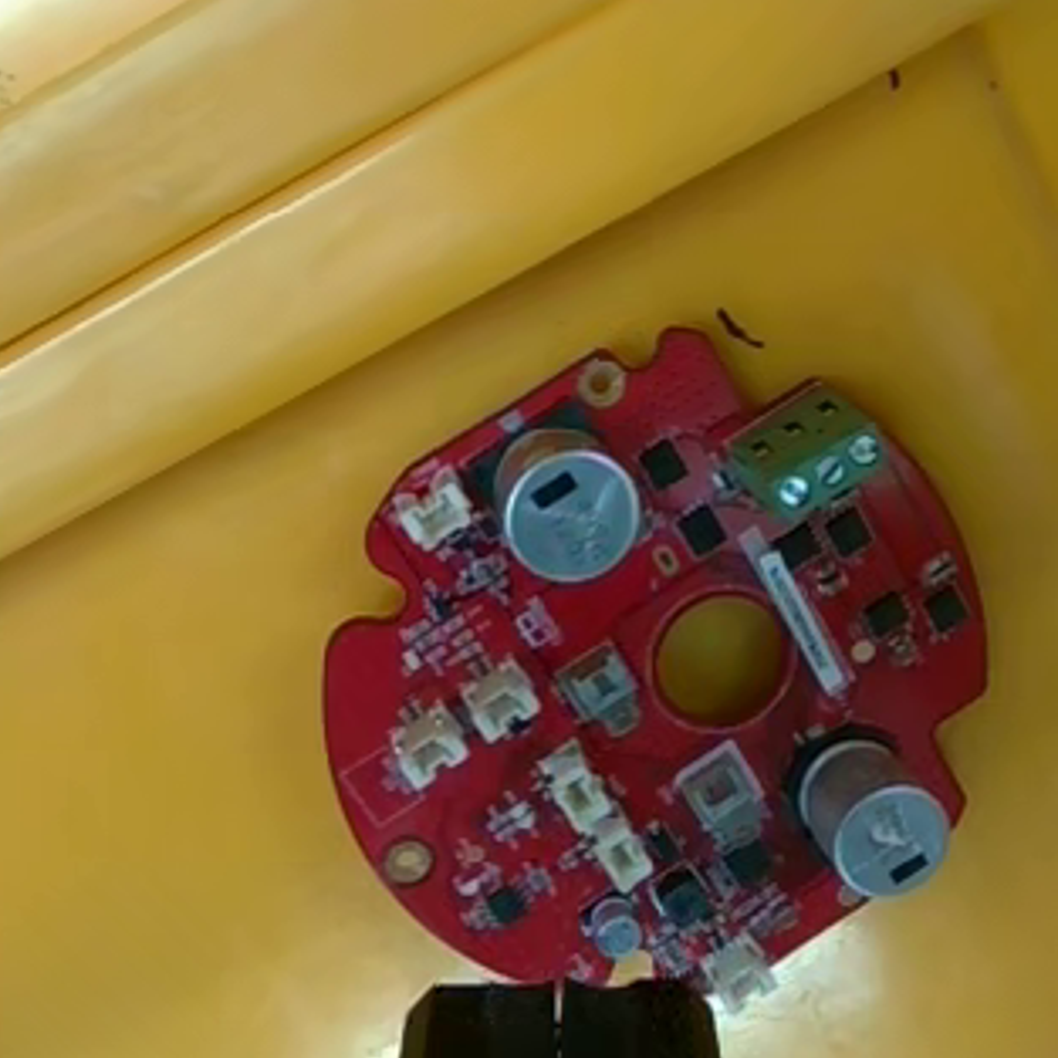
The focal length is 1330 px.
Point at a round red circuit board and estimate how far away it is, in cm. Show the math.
Location: (647, 684)
Endpoints: (369, 863), (942, 505)
Size in pixels = sqrt((942 - 369)^2 + (863 - 505)^2) = 676 px
Actual size: about 9.2 cm
Depth = focal length * actual size / size in pixels = 1330 * 9.2 / 676 = 18.1 cm
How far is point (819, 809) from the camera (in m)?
0.178
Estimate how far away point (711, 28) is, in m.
0.103
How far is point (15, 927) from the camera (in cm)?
19.8
